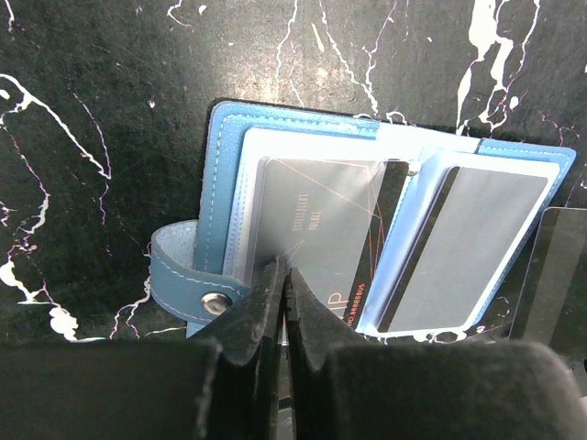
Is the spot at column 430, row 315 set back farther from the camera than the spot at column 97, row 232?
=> Yes.
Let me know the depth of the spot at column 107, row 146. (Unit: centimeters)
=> The estimated depth of the spot at column 107, row 146 from the camera is 11.6 centimeters.
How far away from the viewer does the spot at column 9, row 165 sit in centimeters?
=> The estimated depth of the spot at column 9, row 165 from the camera is 11.0 centimeters.
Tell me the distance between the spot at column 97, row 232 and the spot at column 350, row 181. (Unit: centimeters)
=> The spot at column 350, row 181 lies at a distance from the spot at column 97, row 232 of about 8.7 centimeters.
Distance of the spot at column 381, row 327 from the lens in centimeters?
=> The scene depth at the spot at column 381, row 327 is 18.5 centimeters.
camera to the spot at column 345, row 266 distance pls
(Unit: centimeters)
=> In camera coordinates, the spot at column 345, row 266 has a depth of 15.9 centimeters.
